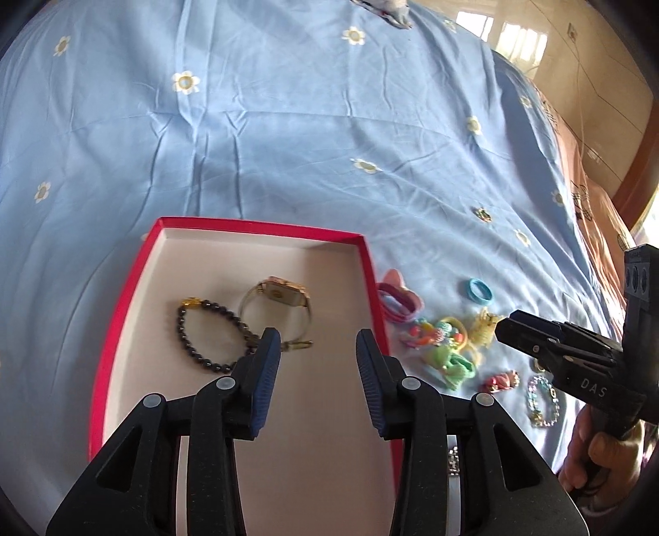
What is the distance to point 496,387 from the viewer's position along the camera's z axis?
179 mm

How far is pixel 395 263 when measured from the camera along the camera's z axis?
10.55 inches

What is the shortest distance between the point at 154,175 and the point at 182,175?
0.153ft

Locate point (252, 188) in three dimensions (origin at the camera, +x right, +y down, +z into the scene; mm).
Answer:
(-80, -102, 294)

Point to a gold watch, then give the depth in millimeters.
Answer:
(281, 297), 213 millimeters

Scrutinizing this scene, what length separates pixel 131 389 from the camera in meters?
0.139

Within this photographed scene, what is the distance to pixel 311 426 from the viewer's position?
0.156 metres

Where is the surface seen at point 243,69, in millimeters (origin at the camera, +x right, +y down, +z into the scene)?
(-122, -334, 309)

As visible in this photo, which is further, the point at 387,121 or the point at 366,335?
the point at 387,121

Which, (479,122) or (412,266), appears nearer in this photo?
(412,266)

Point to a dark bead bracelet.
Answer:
(210, 336)

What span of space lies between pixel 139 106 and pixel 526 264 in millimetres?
660

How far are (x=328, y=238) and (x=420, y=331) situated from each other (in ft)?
0.415

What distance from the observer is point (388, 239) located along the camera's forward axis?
283 mm

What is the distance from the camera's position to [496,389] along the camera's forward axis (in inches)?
7.02

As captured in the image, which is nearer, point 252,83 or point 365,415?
point 365,415

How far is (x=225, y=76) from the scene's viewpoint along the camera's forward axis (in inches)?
11.94

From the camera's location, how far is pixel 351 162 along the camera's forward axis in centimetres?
36.8

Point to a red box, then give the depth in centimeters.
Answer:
(263,226), 23.6 centimeters

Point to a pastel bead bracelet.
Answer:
(543, 402)

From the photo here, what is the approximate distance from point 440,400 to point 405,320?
0.157 meters
